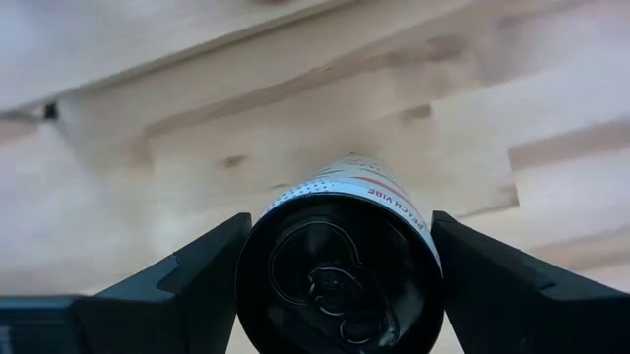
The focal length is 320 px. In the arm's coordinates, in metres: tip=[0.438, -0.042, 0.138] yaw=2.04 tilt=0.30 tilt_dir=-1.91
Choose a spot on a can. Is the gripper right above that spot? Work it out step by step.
Can: pixel (340, 269)
Going straight down, the gripper lands at: (347, 234)
Gap right in the picture: about 0.002 m
Gap up in the picture: about -0.001 m
Picture right, in the arm's axes = (cos(yaw), sin(yaw)) = (cos(2.04), sin(2.04)) = (-0.452, 0.892)
Picture up, in the arm's axes = (-sin(yaw), cos(yaw)) = (-0.892, -0.452)
Move = gap right * picture right + gap up * picture up = 0.002 * (-0.452, 0.892) + (-0.001) * (-0.892, -0.452) = (0.000, 0.002) m
Goal = tip + move = (0.438, -0.042) + (0.000, 0.002) = (0.438, -0.040) m
Length of the move = sqrt(0.000^2 + 0.002^2) = 0.002 m
Lined up (within 0.02 m)? 0.002 < 0.02, so yes
